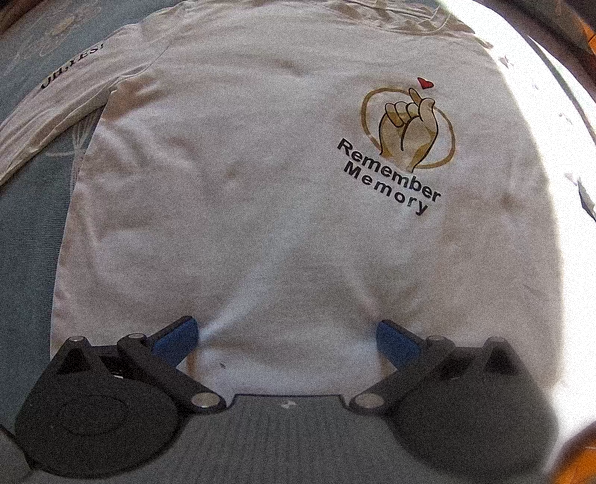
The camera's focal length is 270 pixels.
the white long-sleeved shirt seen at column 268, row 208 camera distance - 6 in
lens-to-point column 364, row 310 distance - 6 in
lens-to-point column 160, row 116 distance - 7 in
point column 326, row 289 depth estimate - 6 in
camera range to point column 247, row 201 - 6 in
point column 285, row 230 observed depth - 6 in
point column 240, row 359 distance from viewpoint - 6 in
